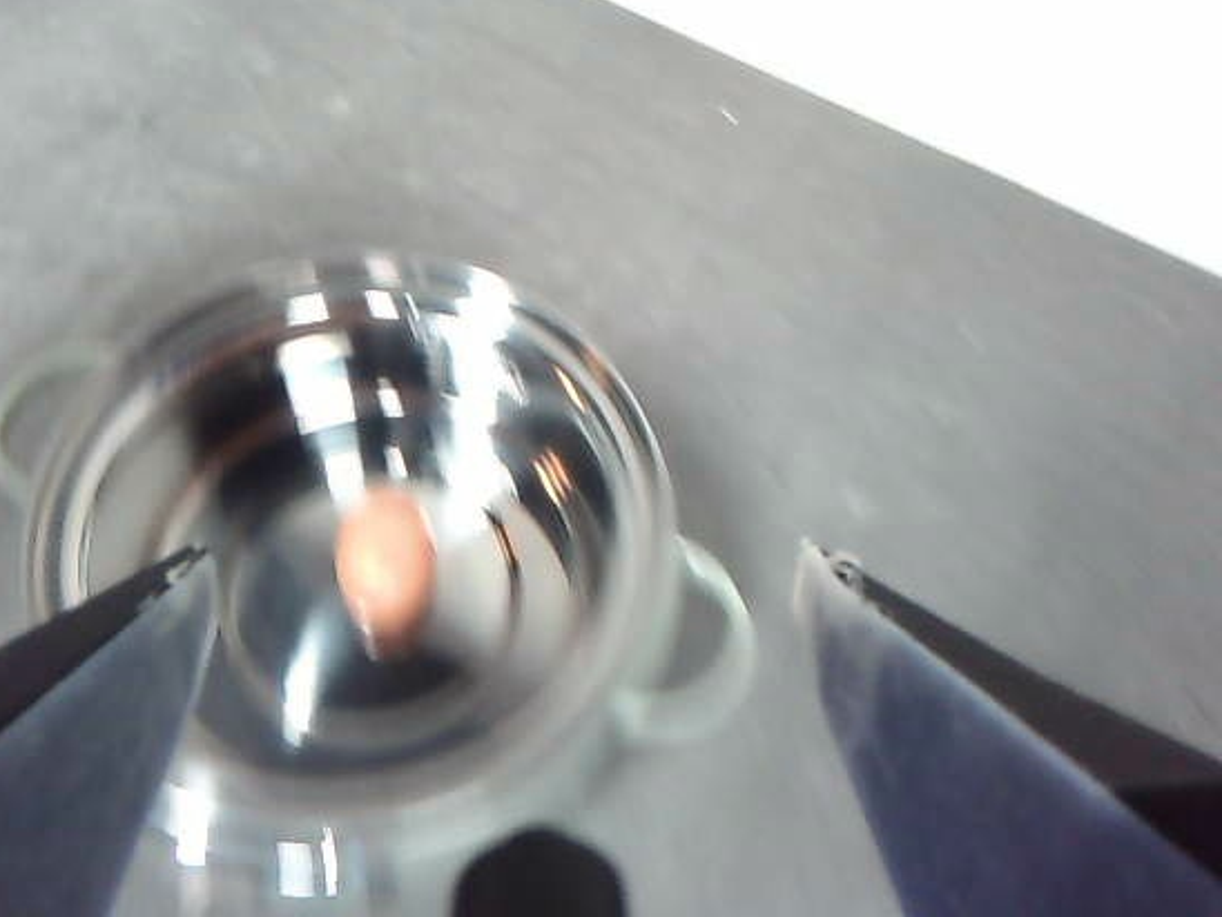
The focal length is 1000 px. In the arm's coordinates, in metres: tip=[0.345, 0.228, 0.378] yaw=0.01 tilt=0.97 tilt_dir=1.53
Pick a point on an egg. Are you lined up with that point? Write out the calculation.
Egg: at (389, 547)
Where the gripper would land, going straight down: (452, 910)
Error right in the image ≈ -0.033 m
Error up in the image ≈ 0.115 m
Image right, in the arm's axes = (cos(yaw), sin(yaw)) = (cos(0.01), sin(0.01)) = (1.000, 0.010)
Image up, in the arm's axes = (-sin(yaw), cos(yaw)) = (-0.010, 1.000)
Move = error right × image right + error up × image up = -0.033 × (1.000, 0.010) + 0.115 × (-0.010, 1.000) = (-0.034, 0.115) m
Goal = tip + move = (0.345, 0.228) + (-0.034, 0.115) = (0.311, 0.343) m
Distance to move = √((-0.034)² + 0.115²) = 0.120 m
Lined up (within 0.02 m)? 0.120 ≥ 0.02, so no
